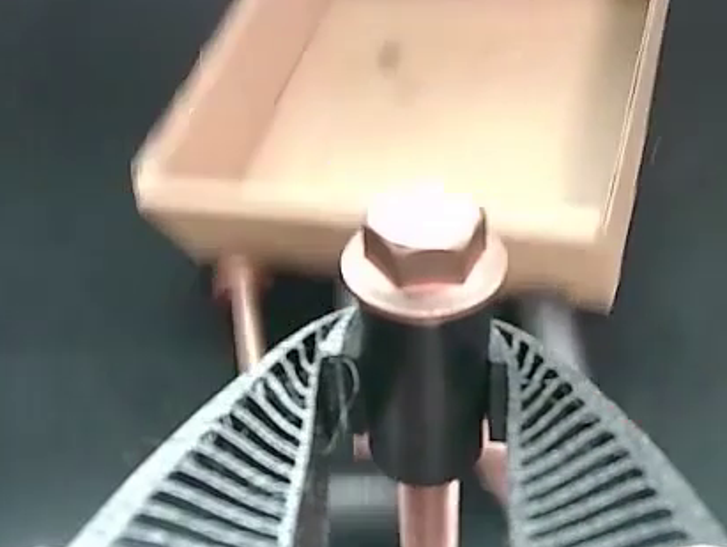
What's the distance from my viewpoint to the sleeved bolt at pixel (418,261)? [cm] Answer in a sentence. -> The image puts the sleeved bolt at pixel (418,261) at a depth of 10.7 centimeters.
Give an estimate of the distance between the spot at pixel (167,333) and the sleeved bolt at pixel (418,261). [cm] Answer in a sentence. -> Going straight from the spot at pixel (167,333) to the sleeved bolt at pixel (418,261) covers 19.8 centimeters.
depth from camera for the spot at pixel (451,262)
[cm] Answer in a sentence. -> In camera coordinates, the spot at pixel (451,262) has a depth of 10.7 centimeters.
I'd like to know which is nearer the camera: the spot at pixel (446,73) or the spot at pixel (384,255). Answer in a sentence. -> Between the spot at pixel (384,255) and the spot at pixel (446,73), the nearer to the camera turns out to be the spot at pixel (384,255).
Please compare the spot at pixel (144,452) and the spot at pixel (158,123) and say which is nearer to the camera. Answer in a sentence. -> Measured from the camera, the closer of the spot at pixel (144,452) and the spot at pixel (158,123) is the spot at pixel (144,452).
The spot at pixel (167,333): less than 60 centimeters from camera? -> Yes
